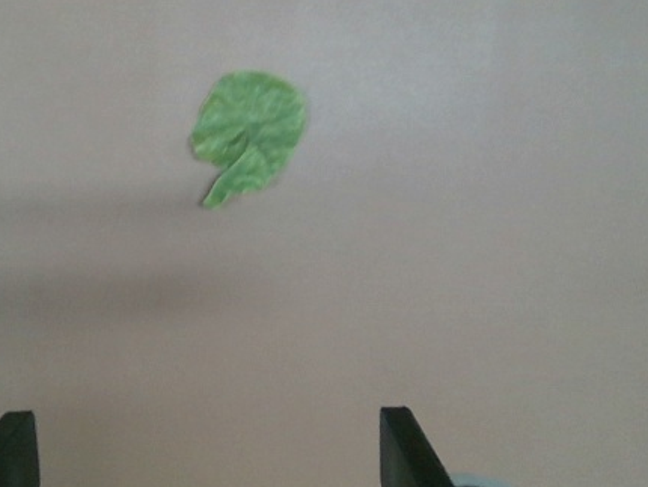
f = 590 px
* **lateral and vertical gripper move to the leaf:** right 16 mm, then up 89 mm
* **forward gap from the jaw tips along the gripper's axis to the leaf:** 434 mm
